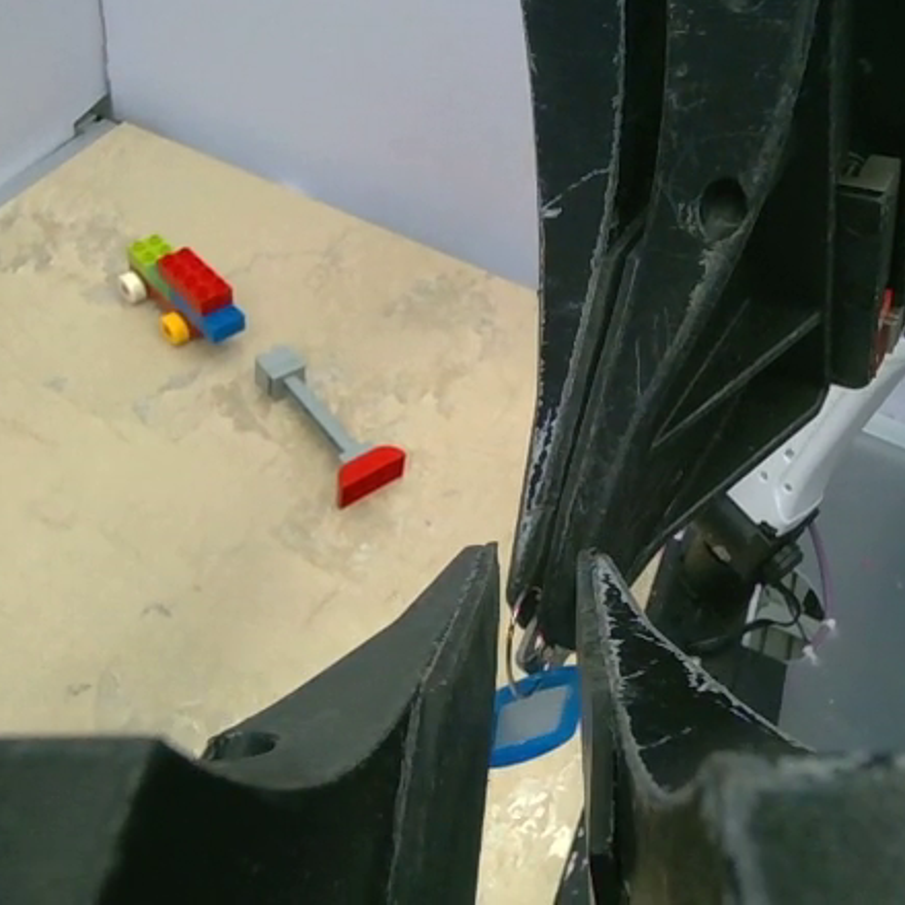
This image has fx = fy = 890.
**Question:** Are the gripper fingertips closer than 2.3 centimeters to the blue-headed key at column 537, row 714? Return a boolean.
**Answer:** false

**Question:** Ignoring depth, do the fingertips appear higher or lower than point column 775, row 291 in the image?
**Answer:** lower

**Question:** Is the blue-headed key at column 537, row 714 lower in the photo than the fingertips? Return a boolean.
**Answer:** true

